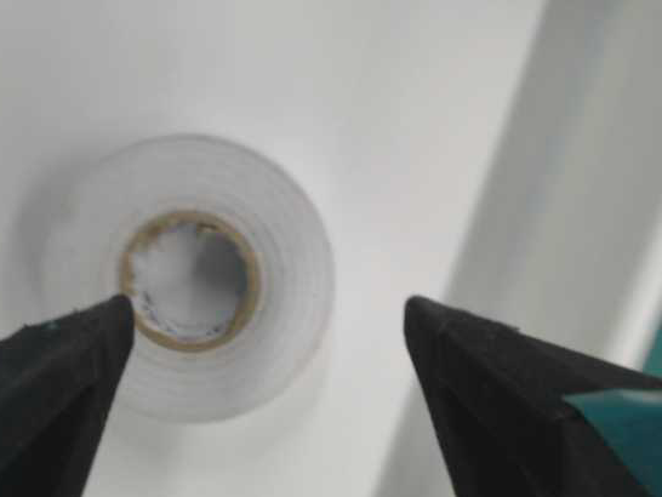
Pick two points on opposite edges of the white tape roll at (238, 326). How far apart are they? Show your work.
Actual span ≈ 7.4 cm
Edges: (107, 157), (283, 388)
Apparent span = sqrt((283 - 107)^2 + (388 - 157)^2) = 290 px
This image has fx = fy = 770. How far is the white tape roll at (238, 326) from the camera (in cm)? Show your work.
Distance from the camera = focal length * actual span / apparent span = 770 * 7.4 / 290 = 19.6 cm
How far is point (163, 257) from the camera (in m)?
0.202
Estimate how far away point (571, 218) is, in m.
0.203
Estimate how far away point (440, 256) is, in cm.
21.7
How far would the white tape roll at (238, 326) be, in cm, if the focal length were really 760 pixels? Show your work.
Distance from the camera = focal length * actual span / apparent span = 760 * 7.4 / 290 = 19.4 cm
